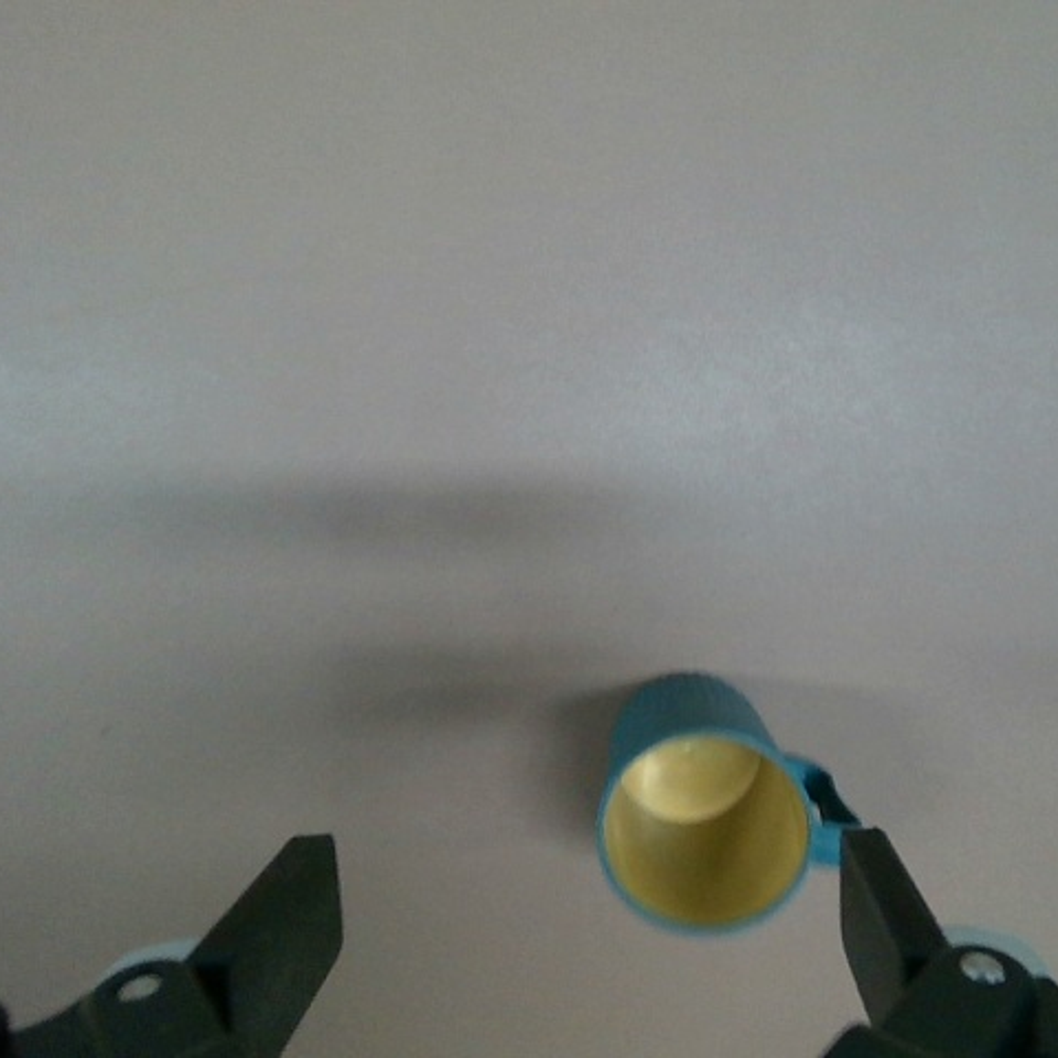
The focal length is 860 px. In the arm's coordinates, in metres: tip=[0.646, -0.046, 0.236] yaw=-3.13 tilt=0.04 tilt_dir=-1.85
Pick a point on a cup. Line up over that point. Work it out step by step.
Cup: at (715, 827)
Going straight down, the gripper lands at: (616, 618)
Gap right in the picture ≈ 0.045 m
Gap up in the picture ≈ -0.099 m
Picture right, in the arm's axes = (cos(yaw), sin(yaw)) = (cos(-3.13), sin(-3.13)) = (-1.000, -0.012)
Picture up, in the arm's axes = (-sin(yaw), cos(yaw)) = (0.012, -1.000)
Move = gap right · picture right + gap up · picture up = 0.045 · (-1.000, -0.012) + (-0.099) · (0.012, -1.000) = (-0.046, 0.098) m
New position = tip + move = (0.646, -0.046) + (-0.046, 0.098) = (0.600, 0.052) m
Distance to move = √((-0.046)² + 0.098²) = 0.108 m
Lined up already (within 0.02 m)? 0.108 ≥ 0.02, so no
